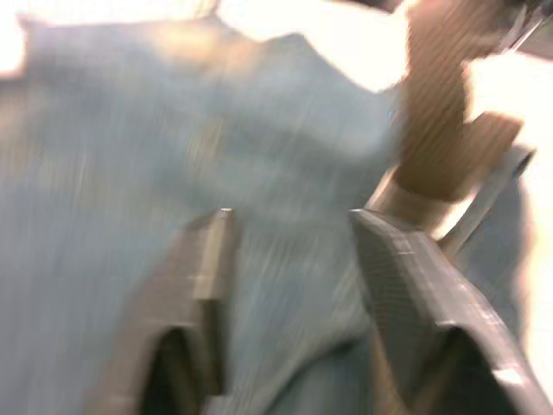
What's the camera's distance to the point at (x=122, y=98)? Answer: 253 mm.
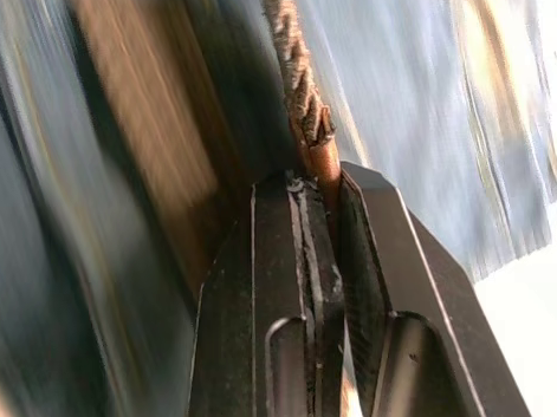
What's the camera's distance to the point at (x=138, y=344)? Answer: 83 mm.
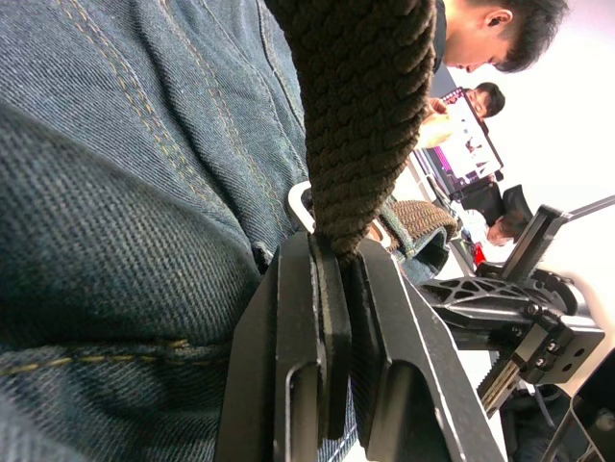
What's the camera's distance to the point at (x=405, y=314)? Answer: 65 mm.
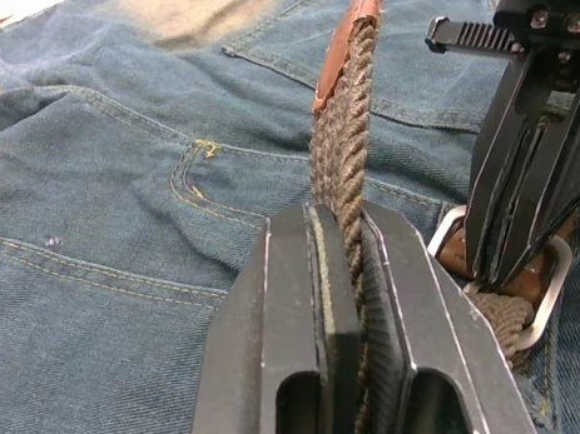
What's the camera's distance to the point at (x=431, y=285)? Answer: 67 mm.
